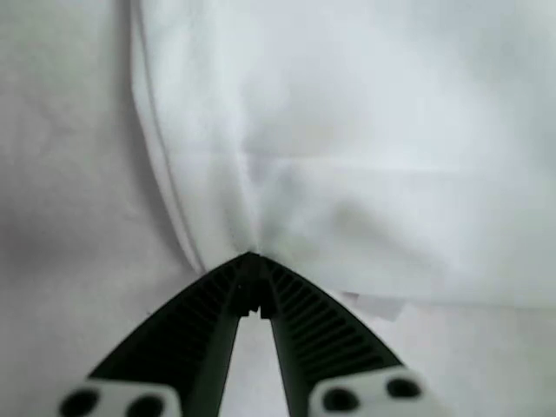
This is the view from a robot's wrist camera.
Estimate how far from the lens point 282,76 is. In mm, please. Answer: 119 millimeters
depth from camera for point 375,12
In mm, please. Answer: 113 millimeters
Checking: how far is point 64,162 from my camera right now? In mm, please. Answer: 124 millimeters
Tell me the distance between the camera and point 82,102. In mm, please. Answer: 119 millimeters
Estimate, in the real 3D scene, the distance from point 70,304 to point 58,162. In mm, please. Answer: 50 millimeters
For this image, determine the depth of point 70,304. In mm, please. Answer: 138 millimeters
